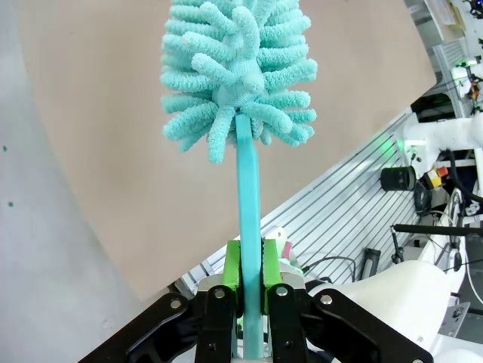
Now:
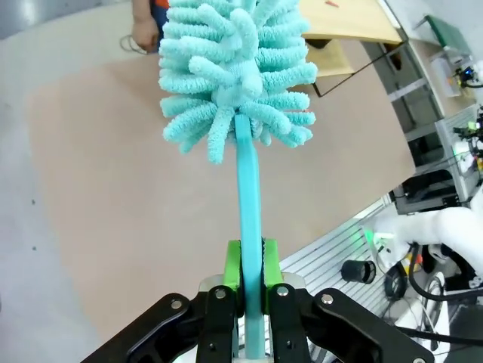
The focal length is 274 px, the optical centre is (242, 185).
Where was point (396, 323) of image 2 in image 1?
[431, 237]
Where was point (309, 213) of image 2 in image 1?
[366, 103]
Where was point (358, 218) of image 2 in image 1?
[386, 127]
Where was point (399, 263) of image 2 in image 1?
[426, 175]
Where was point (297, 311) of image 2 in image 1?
on the gripper
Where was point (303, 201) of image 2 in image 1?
[360, 88]
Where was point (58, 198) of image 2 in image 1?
[55, 76]
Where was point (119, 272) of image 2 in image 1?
[158, 177]
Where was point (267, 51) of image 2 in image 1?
moved
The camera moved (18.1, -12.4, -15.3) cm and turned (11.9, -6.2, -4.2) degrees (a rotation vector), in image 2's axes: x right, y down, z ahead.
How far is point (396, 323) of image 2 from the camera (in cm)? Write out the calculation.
In image 1: (431, 237)
Lens distortion: too large to triangulate
Depth by eye ≈ 87.1 cm
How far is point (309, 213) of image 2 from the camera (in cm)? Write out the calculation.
In image 1: (366, 103)
Lens distortion: too large to triangulate
Depth by eye ≈ 71.9 cm
